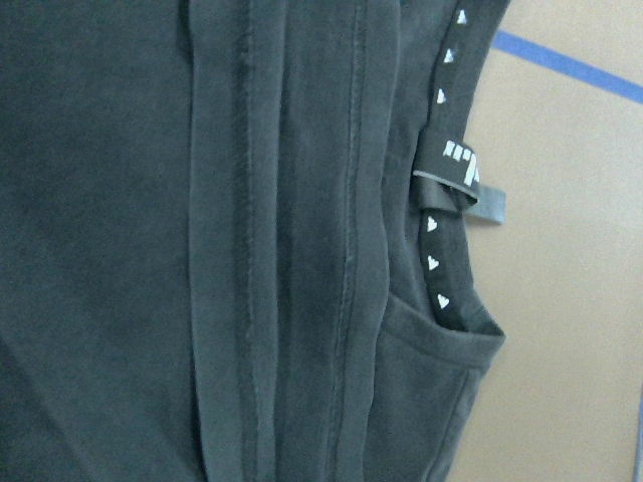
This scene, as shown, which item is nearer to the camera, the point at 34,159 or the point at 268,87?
the point at 34,159

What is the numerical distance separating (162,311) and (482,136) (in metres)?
0.168

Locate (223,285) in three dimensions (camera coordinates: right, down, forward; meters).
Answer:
(-0.037, 0.017, 0.171)

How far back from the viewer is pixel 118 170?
157 millimetres

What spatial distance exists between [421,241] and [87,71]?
0.488ft

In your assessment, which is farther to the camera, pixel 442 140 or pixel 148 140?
pixel 442 140

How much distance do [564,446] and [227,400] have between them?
0.665 ft

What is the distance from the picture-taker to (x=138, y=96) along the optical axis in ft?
0.521

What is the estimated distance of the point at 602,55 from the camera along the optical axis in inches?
10.20

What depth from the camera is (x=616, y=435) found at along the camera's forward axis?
0.282 meters

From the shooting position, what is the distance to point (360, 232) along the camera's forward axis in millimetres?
193

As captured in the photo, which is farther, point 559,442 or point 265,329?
point 559,442

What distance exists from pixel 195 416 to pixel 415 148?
144 millimetres

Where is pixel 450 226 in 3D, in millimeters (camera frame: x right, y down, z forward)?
(59, -6, 216)

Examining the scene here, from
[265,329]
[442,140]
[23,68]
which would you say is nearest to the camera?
[23,68]

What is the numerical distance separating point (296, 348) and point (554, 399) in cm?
16.1

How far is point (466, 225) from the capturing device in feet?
0.745

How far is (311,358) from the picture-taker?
7.54 inches

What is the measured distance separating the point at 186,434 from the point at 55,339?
0.188ft

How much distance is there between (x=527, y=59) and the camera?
236 millimetres

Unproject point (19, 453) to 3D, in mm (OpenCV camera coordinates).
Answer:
(-97, 69, 148)

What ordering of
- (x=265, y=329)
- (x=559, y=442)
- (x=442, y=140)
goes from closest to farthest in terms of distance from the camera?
(x=265, y=329), (x=442, y=140), (x=559, y=442)

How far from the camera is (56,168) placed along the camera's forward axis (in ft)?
0.490
